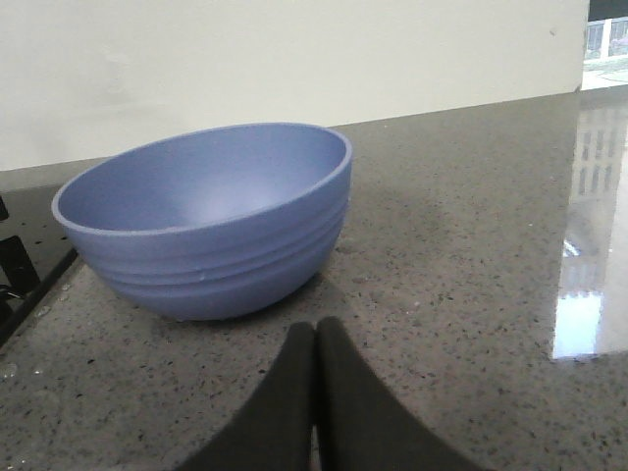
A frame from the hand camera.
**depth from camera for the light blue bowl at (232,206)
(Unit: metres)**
0.320 metres

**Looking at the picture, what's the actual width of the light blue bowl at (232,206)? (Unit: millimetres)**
120 millimetres

